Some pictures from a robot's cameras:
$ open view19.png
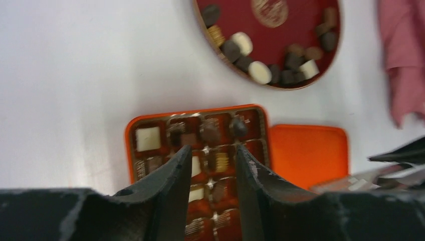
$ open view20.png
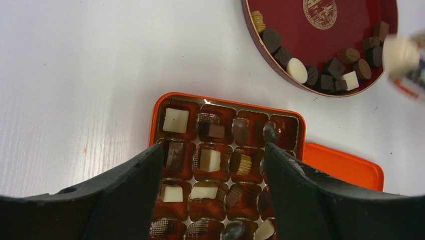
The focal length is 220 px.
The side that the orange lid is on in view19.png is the right.
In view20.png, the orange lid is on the right.
